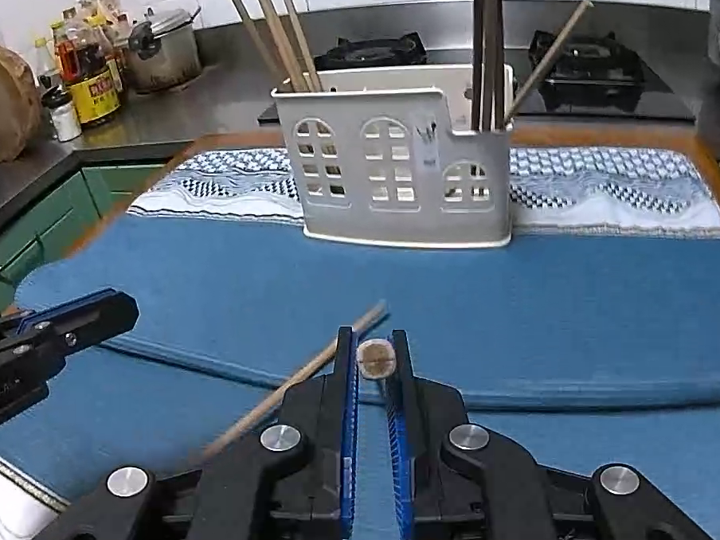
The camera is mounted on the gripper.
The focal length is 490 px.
Measured across, the white utensil holder comes to 18.5cm.
A string stretched from the chopstick at (x=377, y=313) to the pot at (x=160, y=54) would measure 103.2cm.
The distance from the camera to the white utensil holder is 39.4cm.
